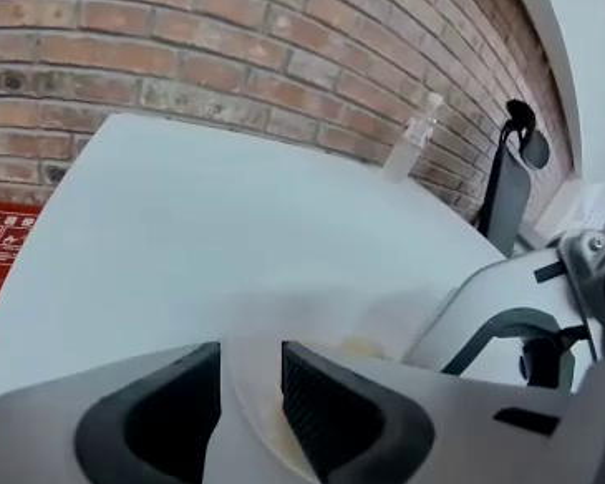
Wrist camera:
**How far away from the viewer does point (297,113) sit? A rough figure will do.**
approximately 19 inches

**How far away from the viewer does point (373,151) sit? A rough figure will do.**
approximately 25 inches

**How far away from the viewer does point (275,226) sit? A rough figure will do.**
approximately 10 inches

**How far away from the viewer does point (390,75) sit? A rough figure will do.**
approximately 20 inches

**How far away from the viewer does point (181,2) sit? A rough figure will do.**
approximately 10 inches

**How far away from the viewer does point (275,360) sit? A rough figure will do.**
approximately 6 inches

